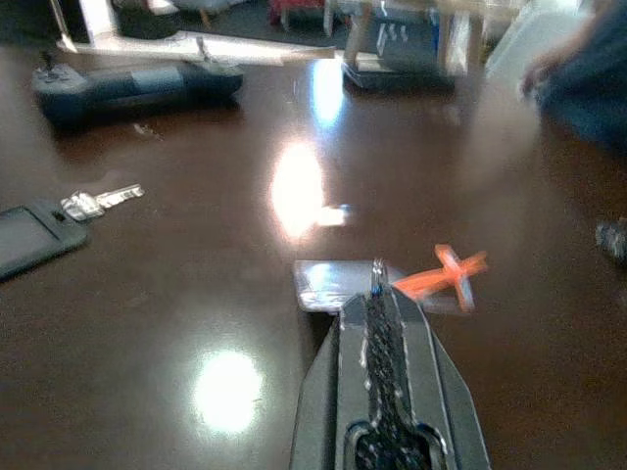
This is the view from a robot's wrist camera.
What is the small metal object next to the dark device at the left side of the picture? It looks like a key, or a small bunch of keys.
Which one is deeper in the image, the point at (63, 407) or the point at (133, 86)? The point at (133, 86) is deeper.
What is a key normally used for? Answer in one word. Unlocking
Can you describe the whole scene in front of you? I'm looking across a shiny dark brown table with bright light reflecting off it. On it are a dark handheld device with a screen, some keys, an orange cross-shaped item and a few dark objects towards the back. My dark gripper reaches in from the bottom, and part of someone in blue clothing shows at the upper right.
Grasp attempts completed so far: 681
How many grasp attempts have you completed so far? I have completed 681 grasp attempts so far.
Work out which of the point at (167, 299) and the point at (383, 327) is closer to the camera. The point at (383, 327), by the look of it.
